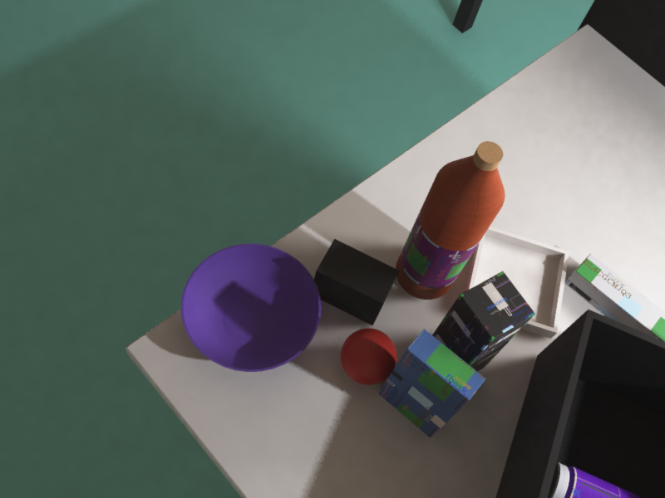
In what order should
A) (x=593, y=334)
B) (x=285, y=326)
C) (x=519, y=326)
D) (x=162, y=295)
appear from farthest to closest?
(x=162, y=295) → (x=285, y=326) → (x=593, y=334) → (x=519, y=326)

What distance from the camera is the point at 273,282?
104.7cm

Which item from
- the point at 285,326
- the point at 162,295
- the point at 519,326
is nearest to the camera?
the point at 519,326

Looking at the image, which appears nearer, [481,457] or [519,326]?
[519,326]

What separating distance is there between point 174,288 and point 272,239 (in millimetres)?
305

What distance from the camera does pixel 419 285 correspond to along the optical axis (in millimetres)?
1045

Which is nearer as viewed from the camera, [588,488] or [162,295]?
[588,488]

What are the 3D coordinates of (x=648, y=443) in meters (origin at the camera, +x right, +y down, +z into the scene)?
(0.436, 0.269, 1.017)

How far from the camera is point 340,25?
2490 millimetres

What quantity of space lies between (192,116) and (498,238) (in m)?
1.349

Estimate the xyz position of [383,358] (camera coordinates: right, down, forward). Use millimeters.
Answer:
(66, 142, 958)

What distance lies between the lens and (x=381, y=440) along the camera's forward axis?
0.974 m

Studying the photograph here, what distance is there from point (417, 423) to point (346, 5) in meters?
1.892

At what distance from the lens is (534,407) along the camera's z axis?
37.89 inches

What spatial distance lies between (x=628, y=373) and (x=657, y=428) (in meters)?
0.113

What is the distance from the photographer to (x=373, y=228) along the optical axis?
1124 millimetres

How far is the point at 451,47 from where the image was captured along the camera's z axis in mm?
2508

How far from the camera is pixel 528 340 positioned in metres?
1.070

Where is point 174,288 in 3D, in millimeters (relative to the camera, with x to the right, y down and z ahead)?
(-420, 105, 1968)

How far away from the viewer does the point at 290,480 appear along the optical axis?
935mm

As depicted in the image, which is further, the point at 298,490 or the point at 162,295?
the point at 162,295

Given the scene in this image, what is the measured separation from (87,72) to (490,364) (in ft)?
5.617

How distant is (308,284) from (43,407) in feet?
3.489
